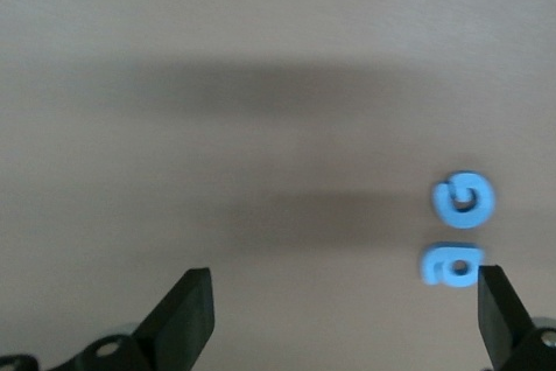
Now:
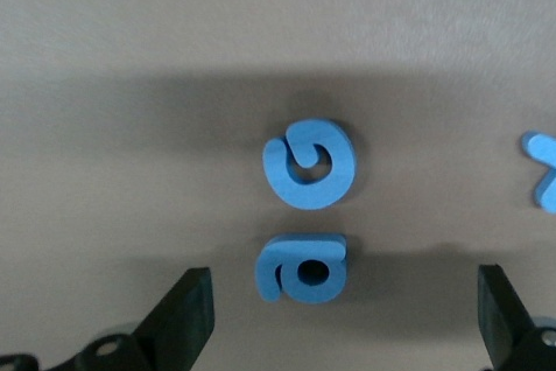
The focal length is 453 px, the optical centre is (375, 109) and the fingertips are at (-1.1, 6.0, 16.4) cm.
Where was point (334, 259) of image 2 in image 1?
[473, 260]
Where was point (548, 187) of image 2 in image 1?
out of view
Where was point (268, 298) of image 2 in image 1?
[429, 281]
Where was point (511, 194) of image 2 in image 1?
out of view
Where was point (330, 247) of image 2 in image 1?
[473, 253]
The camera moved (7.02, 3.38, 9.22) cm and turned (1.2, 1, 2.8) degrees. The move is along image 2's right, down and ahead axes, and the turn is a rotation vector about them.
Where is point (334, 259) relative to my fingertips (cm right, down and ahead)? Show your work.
In image 1: (473, 260)
Lens distortion: small
Without the rotation = (473, 260) rotated by (-1.2, -1, -2.8) degrees = (473, 265)
Disparity in x = 473 - 334 = 139 px
Pixels from centre = 473 - 375 = 98 px
Depth = (focal length * move right - pixels from centre * move ahead) / disparity = (453 * 7.02 - 98 * 9.22) / 139 = (3180.06 - 903.56) / 139 = 2276.5 / 139 = 16.4 cm
Right of the camera = (x - centre x) * depth / focal length = (334 - 375) * 16.4 / 453 = -1.5 cm
Down from the camera = (y - centre y) * depth / focal length = (259 - 109) * 16.4 / 453 = 5.4 cm
From the fingertips = (right, down, depth) - fingertips = (-1.5, 5.4, 16.4) - (-1.1, 6.0, 16.4) = (-0.4, -0.6, 0.0) cm
Between the fingers? yes
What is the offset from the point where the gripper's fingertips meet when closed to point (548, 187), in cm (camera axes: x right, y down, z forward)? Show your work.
In image 1: out of view, so can't triangulate
Depth by eye ~ 15.6 cm
Right of the camera = (x - centre x) * depth / focal length = (548 - 375) * 15.6 / 453 = 6.0 cm
Down from the camera = (y - centre y) * depth / focal length = (187 - 109) * 15.6 / 453 = 2.7 cm
From the fingertips = (right, down, depth) - fingertips = (6.0, 2.7, 15.6) - (-1.1, 6.0, 16.4) = (7.1, -3.3, -0.8) cm
Between the fingers? no
